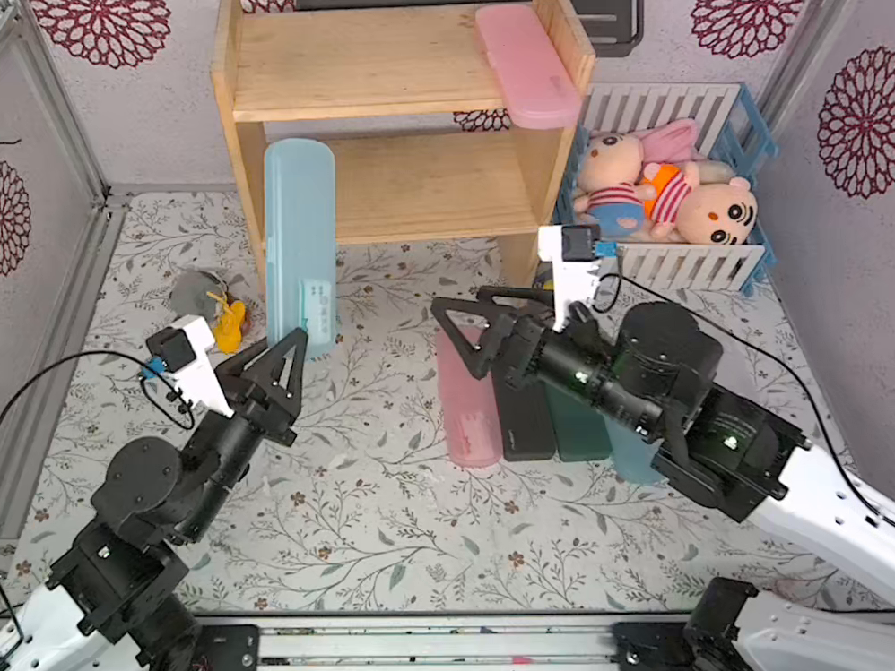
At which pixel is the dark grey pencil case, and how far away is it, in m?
(525, 405), 0.943 m
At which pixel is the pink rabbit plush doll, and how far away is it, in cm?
(613, 165), 107.0 cm
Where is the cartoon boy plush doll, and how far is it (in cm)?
(678, 203), 105.4 cm
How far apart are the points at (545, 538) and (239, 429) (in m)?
0.47
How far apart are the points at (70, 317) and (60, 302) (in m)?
0.07
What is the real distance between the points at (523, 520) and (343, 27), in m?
0.67
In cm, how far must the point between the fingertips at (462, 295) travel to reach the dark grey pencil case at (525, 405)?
37.2
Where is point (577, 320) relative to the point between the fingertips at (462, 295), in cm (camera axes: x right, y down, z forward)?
9.6, 1.9, -4.9
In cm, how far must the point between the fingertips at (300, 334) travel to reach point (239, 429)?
11.1
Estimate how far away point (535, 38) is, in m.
0.78
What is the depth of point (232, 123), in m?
0.72
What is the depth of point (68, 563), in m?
0.54
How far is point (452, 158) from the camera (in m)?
0.98
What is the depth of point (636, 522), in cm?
85.8
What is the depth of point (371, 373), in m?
1.00
